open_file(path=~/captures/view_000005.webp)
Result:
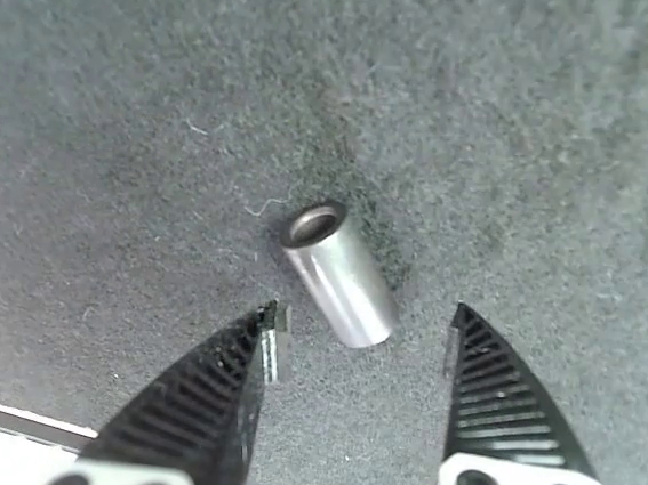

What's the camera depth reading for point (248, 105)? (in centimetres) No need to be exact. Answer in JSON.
{"answer_cm": 12}
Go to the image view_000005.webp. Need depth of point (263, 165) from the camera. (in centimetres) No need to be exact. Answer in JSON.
{"answer_cm": 13}
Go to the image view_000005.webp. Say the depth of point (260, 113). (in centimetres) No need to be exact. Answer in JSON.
{"answer_cm": 13}
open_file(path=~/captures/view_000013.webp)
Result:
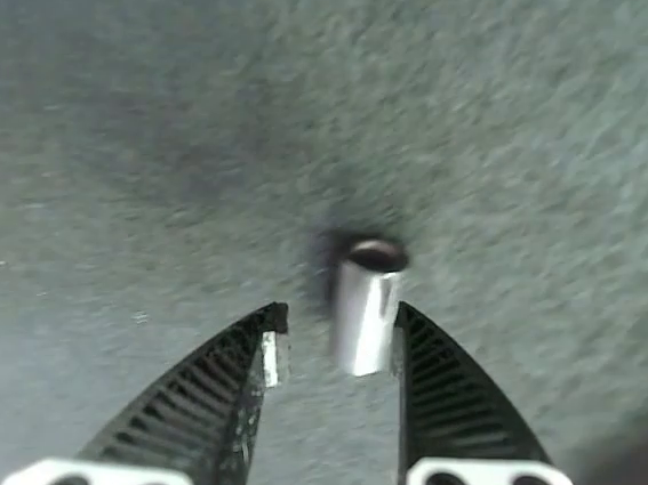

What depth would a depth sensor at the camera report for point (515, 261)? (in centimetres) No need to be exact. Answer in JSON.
{"answer_cm": 15}
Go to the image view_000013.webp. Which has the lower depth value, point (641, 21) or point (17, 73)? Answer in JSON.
{"answer": "point (641, 21)"}
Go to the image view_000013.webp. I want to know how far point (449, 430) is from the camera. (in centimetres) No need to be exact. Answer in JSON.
{"answer_cm": 9}
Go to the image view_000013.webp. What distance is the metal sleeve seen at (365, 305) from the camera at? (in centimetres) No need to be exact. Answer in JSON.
{"answer_cm": 15}
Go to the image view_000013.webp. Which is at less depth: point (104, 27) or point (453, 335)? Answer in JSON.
{"answer": "point (104, 27)"}
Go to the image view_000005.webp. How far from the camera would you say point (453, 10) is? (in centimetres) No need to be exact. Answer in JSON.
{"answer_cm": 11}
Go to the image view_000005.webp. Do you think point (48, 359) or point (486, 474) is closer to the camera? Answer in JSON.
{"answer": "point (486, 474)"}
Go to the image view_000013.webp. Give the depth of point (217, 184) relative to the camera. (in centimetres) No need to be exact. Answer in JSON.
{"answer_cm": 15}
